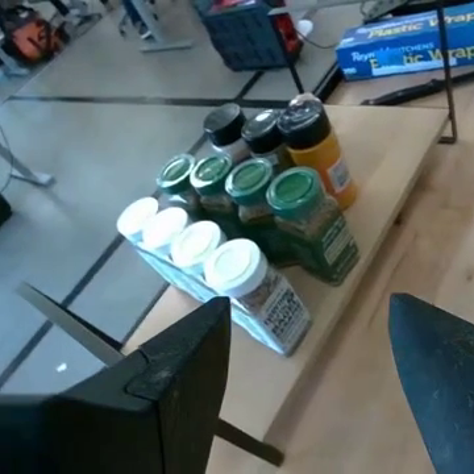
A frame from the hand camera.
Query: If you scatter-plot the objects' pixel coordinates on matplotlib's default y-up axes without inverting them, which of the jar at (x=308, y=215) or the black lid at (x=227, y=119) is plotted lower?
A. the black lid B. the jar
Result: A
Query: Claim one: the black lid sits left of the jar. Claim two: the black lid sits right of the jar. Which claim is true, the first claim or the second claim?
A. the first claim B. the second claim
Result: A
